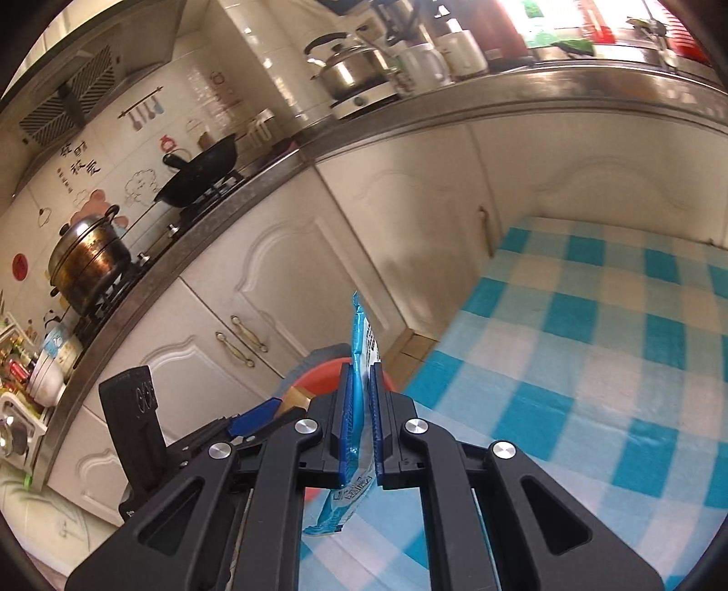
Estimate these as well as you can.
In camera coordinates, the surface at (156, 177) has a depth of 29.7in.
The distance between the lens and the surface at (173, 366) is 20.1in.
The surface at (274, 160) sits 22.8in from the camera.
